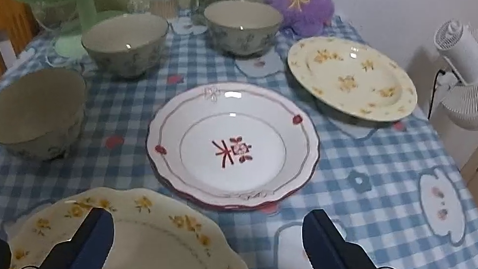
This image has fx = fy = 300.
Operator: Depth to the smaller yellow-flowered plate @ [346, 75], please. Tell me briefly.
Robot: The smaller yellow-flowered plate @ [346, 75] appears at a camera distance of 433 mm.
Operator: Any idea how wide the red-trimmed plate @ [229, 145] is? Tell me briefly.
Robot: To fit around the red-trimmed plate @ [229, 145], the fingers should spread 172 mm.
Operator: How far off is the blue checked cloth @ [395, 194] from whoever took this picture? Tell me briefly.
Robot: The blue checked cloth @ [395, 194] is at a depth of 281 mm.
